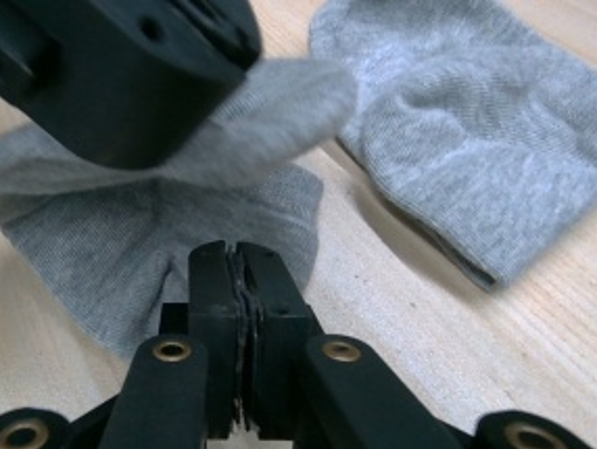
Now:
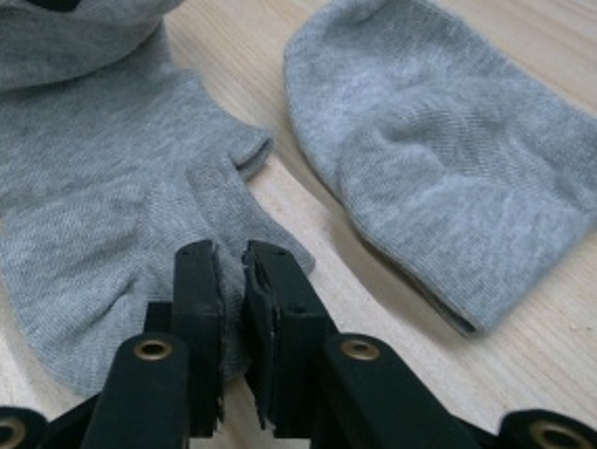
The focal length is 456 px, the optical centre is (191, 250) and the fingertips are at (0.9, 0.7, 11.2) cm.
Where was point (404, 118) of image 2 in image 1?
[426, 83]
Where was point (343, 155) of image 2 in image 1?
[366, 122]
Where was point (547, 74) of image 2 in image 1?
[572, 43]
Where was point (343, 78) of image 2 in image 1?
[366, 51]
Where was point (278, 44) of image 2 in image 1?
[302, 22]
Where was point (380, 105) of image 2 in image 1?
[403, 74]
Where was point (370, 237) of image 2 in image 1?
[392, 196]
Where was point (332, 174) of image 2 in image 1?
[355, 140]
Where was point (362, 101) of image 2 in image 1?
[384, 72]
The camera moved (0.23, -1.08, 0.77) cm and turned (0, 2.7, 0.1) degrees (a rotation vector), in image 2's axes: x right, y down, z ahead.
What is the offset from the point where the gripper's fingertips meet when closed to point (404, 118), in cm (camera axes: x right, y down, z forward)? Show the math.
Match in image 1: (426, 83)
Lens distortion: small
Corrected for the turn = (426, 83) rotated by (0, -2.7, -0.1) degrees = (399, 86)
Shift in y = 86 - 118 = -32 px
Pixels from centre = 86 - 250 = -164 px
Depth = (focal length · move down - pixels from centre · move ahead) / shift = (456 · (-1.08) - (-164) · 0.77) / (-32) = (-492.48 - (-126.28)) / (-32) = -366.2 / (-32) = 11.4 cm
Right of the camera = (x - centre x) · depth / focal length = (404 - 191) · 11.4 / 456 = 5.3 cm
Down from the camera = (y - centre y) · depth / focal length = (118 - 250) · 11.4 / 456 = -3.3 cm
Offset = (right, down, depth) - fingertips = (5.3, -3.3, 11.4) - (0.9, 0.7, 11.2) = (4.4, -4.0, 0.2) cm
Is that point where the fingertips would close? no
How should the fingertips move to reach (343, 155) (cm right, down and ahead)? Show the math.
Match in image 1: (366, 122)
Lens distortion: small
Corrected for the turn = (366, 122) rotated by (0, -2.7, -0.1) degrees = (342, 124)
Shift in y = 124 - 155 = -31 px
Pixels from centre = 124 - 250 = -126 px
Depth = (focal length · move down - pixels from centre · move ahead) / shift = (456 · (-1.08) - (-126) · 0.77) / (-31) = (-492.48 - (-97.02)) / (-31) = -395.46 / (-31) = 12.8 cm
Right of the camera = (x - centre x) · depth / focal length = (343 - 191) · 12.8 / 456 = 4.3 cm
Down from the camera = (y - centre y) · depth / focal length = (155 - 250) · 12.8 / 456 = -2.7 cm
Offset = (right, down, depth) - fingertips = (4.3, -2.7, 12.8) - (0.9, 0.7, 11.2) = (3.4, -3.4, 1.6) cm
Is that point where the fingertips would close? no
